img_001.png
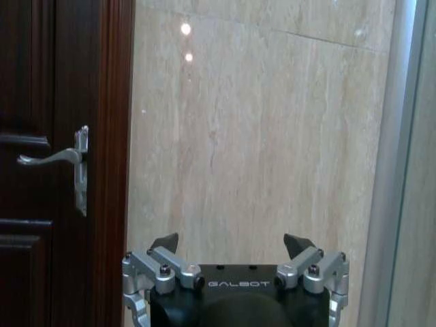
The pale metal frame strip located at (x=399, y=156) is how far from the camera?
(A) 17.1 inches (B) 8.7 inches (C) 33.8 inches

(A) 17.1 inches

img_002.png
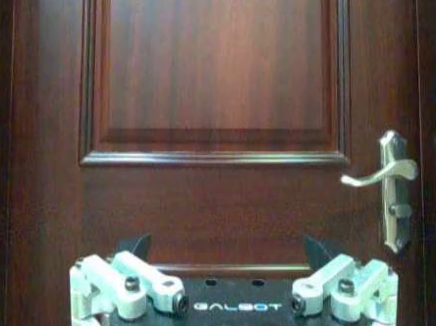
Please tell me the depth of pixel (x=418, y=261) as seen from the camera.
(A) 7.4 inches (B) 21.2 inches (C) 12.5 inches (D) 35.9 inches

(B) 21.2 inches

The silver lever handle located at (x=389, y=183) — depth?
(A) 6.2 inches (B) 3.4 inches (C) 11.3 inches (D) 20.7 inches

(D) 20.7 inches

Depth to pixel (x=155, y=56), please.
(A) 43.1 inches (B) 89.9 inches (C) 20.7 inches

(C) 20.7 inches

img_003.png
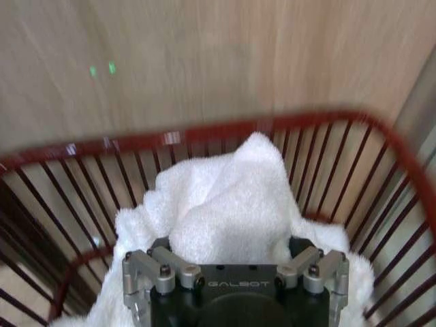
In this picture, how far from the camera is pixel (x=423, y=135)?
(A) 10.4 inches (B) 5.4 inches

(A) 10.4 inches

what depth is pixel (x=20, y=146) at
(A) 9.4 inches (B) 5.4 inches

(A) 9.4 inches

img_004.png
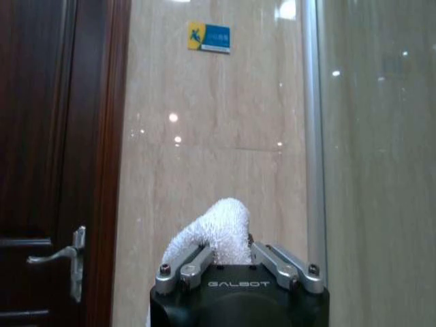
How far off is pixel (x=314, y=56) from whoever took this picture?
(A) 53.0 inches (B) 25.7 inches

(B) 25.7 inches

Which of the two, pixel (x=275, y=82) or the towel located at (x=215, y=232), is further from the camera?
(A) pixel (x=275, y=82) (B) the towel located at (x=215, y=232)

(A) pixel (x=275, y=82)

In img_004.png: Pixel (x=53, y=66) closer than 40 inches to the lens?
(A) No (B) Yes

(B) Yes

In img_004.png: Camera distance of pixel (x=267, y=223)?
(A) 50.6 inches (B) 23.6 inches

(B) 23.6 inches

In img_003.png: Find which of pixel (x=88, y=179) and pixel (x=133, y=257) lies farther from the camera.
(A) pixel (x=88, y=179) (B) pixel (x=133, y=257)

(A) pixel (x=88, y=179)

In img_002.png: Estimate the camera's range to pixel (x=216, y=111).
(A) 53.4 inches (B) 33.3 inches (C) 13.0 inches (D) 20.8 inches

(D) 20.8 inches

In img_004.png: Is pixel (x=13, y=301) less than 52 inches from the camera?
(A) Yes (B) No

(A) Yes

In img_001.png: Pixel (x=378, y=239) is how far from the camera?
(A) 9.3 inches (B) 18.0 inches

(B) 18.0 inches

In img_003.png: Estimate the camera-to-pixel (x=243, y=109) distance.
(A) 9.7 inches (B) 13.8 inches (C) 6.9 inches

(A) 9.7 inches

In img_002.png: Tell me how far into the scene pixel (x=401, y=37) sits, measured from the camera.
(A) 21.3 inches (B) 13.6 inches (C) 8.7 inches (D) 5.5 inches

(A) 21.3 inches

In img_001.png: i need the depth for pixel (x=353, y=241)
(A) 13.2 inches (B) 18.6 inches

(B) 18.6 inches

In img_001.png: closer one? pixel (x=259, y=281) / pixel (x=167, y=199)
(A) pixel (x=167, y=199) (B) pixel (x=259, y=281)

(B) pixel (x=259, y=281)

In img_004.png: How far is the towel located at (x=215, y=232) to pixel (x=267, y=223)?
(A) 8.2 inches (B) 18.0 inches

(B) 18.0 inches

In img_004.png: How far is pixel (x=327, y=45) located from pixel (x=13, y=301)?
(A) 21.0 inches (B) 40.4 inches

(B) 40.4 inches

